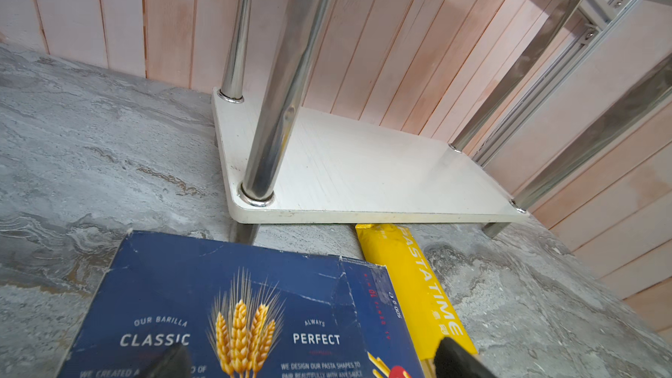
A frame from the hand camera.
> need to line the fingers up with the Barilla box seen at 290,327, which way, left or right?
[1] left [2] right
[1]
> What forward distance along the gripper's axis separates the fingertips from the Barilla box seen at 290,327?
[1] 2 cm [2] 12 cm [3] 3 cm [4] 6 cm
[3]
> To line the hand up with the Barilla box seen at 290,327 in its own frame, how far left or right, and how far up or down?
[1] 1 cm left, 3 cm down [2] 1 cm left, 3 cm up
[1]
